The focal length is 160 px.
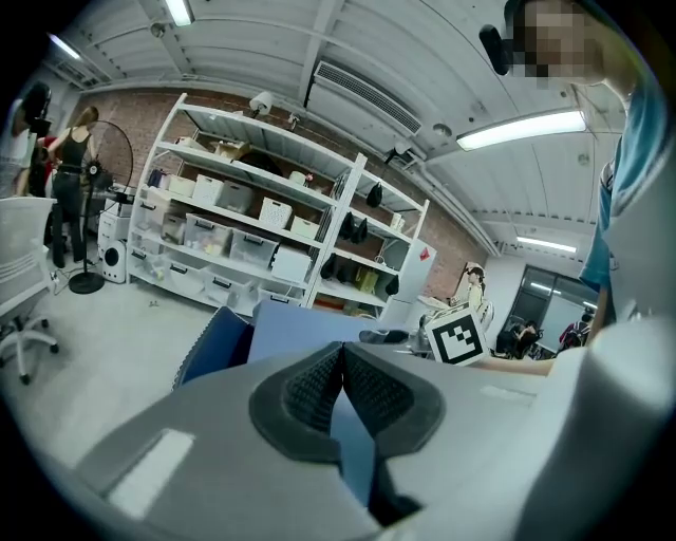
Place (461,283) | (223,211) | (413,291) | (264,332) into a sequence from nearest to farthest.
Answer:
(264,332) → (223,211) → (413,291) → (461,283)

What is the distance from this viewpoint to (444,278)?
3159mm

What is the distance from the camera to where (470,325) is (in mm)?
150

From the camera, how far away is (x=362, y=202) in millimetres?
2117

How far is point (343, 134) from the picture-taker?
5.494 feet

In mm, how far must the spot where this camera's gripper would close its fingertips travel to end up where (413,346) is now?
139

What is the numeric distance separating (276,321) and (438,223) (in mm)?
3261

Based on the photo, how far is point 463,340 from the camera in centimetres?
15.0

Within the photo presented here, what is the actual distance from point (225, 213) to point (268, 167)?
1.749ft

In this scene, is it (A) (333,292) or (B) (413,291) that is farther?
(B) (413,291)

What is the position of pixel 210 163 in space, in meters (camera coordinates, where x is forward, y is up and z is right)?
(1.106, 0.997, -1.243)

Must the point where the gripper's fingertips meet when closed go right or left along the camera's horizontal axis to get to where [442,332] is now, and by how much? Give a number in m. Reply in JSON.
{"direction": "right", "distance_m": 0.113}

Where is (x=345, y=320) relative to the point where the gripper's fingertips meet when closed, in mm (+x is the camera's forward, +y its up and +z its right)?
(536, -171, 14)

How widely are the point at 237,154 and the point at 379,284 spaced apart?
2.137 meters

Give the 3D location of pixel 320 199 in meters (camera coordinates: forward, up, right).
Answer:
(1.345, 0.607, -0.179)

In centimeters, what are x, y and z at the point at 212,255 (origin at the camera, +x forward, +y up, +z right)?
(117.0, 10.6, -111.6)

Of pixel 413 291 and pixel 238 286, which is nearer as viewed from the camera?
pixel 238 286

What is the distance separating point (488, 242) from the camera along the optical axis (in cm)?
296.1

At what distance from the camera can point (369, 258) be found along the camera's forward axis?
2323 mm

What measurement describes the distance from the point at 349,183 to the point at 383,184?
0.385m

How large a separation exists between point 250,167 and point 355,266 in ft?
5.511

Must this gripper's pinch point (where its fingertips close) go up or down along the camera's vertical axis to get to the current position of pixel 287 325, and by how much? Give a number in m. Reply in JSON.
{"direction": "down", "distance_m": 0.125}

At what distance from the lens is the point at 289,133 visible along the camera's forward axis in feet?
3.603

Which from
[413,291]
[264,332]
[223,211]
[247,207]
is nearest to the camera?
[264,332]

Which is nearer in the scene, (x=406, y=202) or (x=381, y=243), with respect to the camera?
(x=406, y=202)

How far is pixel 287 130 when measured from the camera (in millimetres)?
1187

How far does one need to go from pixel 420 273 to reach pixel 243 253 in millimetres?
2089
